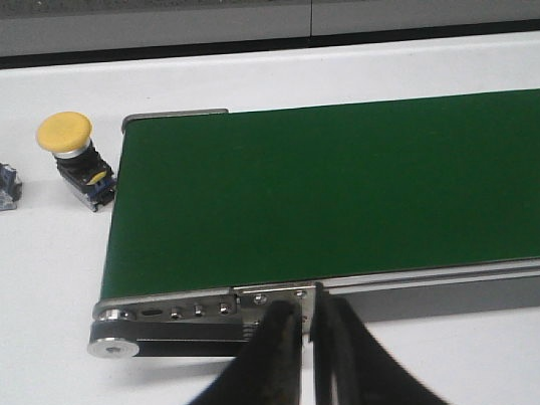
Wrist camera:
Prompt: Determine whether the yellow button at (65, 131) is narrower than 6.2 centimeters.
Response: Yes.

